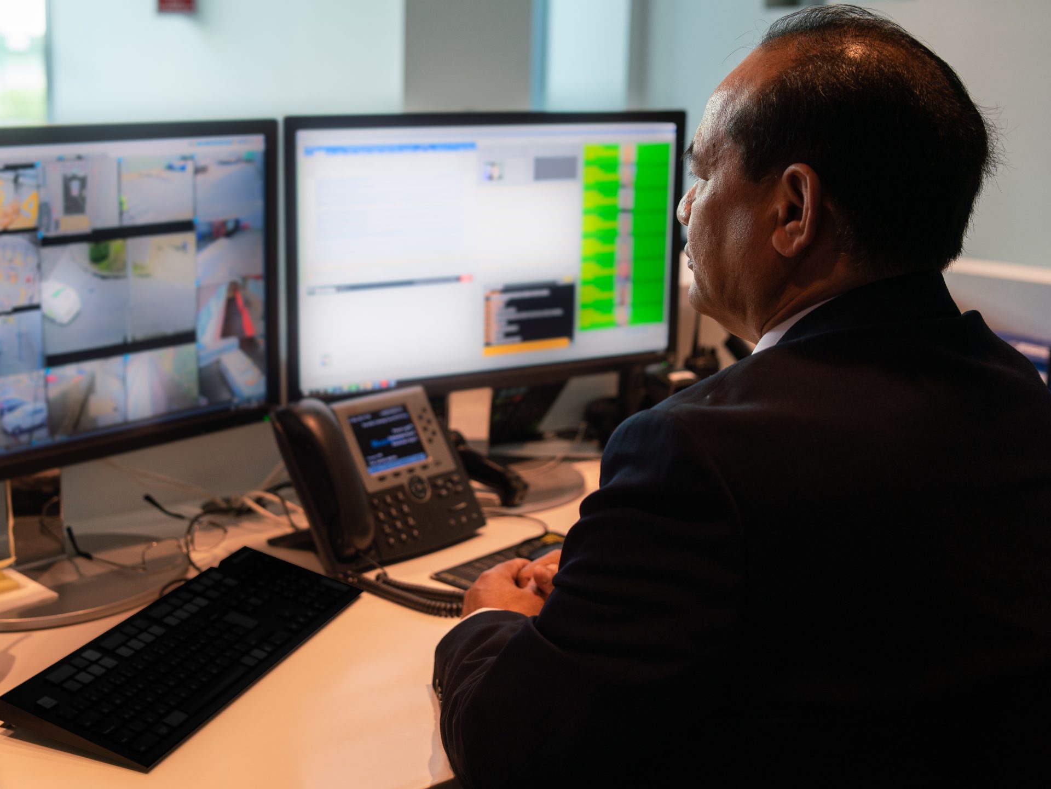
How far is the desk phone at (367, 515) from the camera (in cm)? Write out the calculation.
Opposite edges: (271, 418), (484, 522)
True size across the line of sight ≈ 30.9 cm
Apparent size = √((484 − 271)² + (522 − 418)²) = 237 px
Focal length ≈ 1070 px
Depth = focal length × true size / apparent size = 1070 × 30.9 / 237 = 139.5 cm
